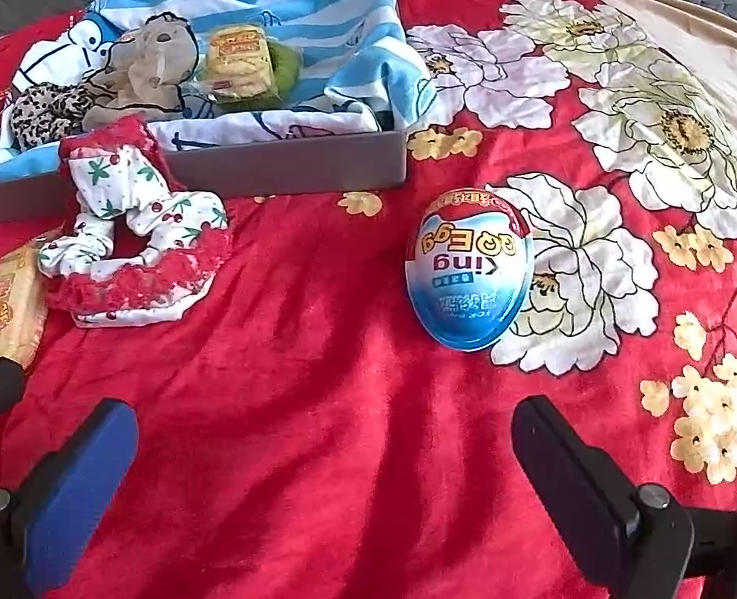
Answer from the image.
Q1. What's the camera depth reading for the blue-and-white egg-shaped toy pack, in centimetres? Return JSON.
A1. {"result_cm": 16.4}

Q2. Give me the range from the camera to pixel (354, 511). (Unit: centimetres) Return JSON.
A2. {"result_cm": 15.4}

